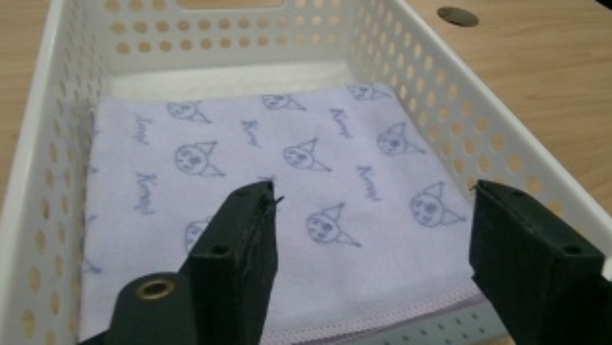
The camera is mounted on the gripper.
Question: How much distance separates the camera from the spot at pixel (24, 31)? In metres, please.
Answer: 0.360m, roughly.

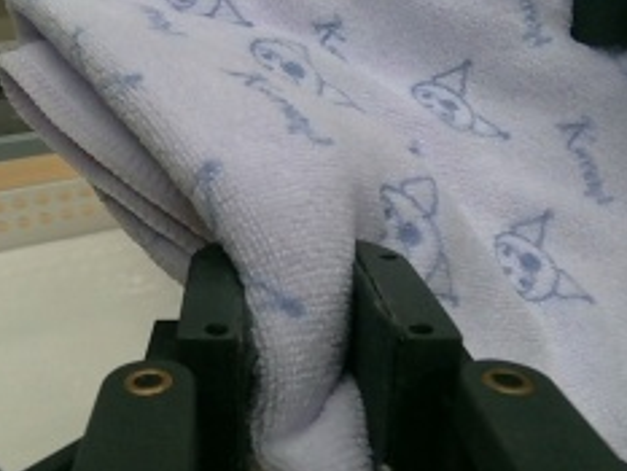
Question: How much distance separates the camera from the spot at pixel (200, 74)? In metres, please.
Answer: 0.116m, roughly.

